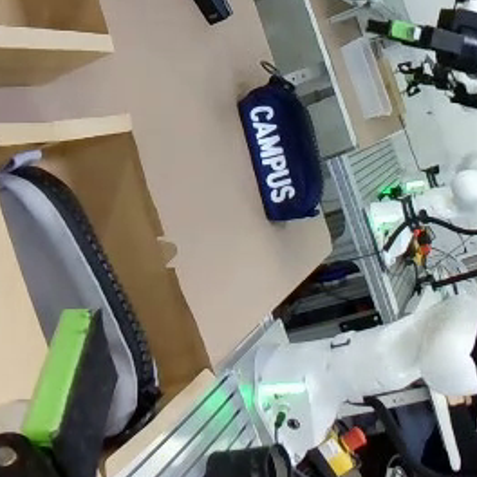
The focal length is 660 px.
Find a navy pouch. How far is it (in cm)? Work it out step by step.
Position in the image: (275, 118)
Edges: (266, 84), (301, 216)
Span in pixels = √((301 - 266)² + (216 - 84)²) = 137 px
Real span ≈ 21.3 cm
Depth = focal length × real span / span in pixels = 660 × 21.3 / 137 = 102.6 cm
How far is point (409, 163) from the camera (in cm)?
284.5
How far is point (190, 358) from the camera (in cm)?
55.2
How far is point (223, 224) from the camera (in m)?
0.841
